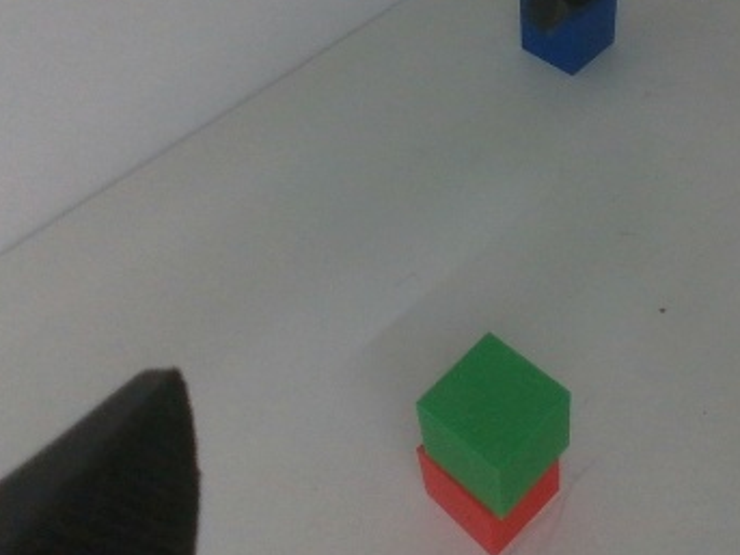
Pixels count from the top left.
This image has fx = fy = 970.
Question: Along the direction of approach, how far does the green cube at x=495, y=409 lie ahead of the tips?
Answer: 10.1 inches.

